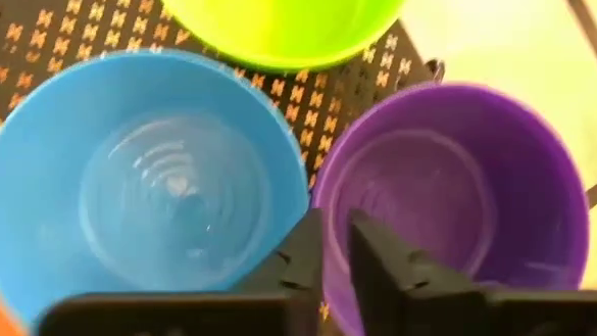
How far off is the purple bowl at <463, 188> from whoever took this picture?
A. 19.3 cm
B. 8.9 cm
A
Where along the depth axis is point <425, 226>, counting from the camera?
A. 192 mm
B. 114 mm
A
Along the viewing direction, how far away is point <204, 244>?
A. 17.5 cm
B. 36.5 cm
A
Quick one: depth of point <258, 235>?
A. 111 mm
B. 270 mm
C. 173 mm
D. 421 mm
C
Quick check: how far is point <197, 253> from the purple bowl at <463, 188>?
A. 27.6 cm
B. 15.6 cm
B
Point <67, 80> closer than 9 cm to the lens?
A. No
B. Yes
A
